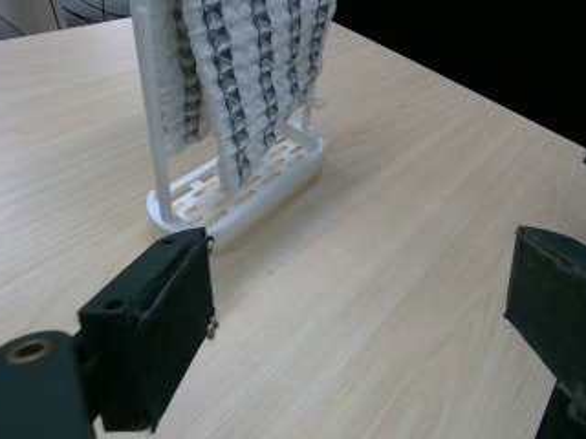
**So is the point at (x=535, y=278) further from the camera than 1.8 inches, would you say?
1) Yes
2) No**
1) Yes

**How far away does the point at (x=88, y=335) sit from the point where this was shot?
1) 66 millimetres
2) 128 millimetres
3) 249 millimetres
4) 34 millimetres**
1) 66 millimetres

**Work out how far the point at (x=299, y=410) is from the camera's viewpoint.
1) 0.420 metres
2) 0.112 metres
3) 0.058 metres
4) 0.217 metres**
4) 0.217 metres

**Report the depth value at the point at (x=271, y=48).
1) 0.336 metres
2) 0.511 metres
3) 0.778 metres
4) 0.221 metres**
4) 0.221 metres

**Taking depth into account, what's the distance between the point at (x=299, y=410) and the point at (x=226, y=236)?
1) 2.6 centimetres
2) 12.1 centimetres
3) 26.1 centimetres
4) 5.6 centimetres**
2) 12.1 centimetres

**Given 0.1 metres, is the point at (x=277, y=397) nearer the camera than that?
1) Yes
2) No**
2) No

